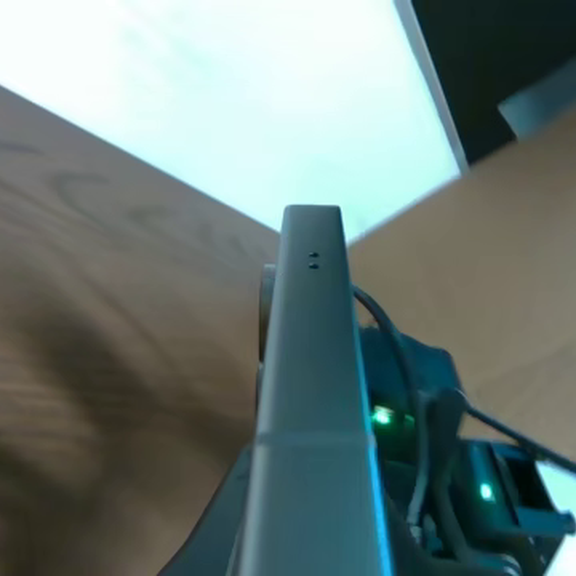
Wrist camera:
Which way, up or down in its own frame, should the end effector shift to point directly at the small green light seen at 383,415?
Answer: Down.
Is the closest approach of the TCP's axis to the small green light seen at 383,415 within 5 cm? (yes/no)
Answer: No.
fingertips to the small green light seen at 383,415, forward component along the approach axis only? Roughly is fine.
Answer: Approx. 11 cm.
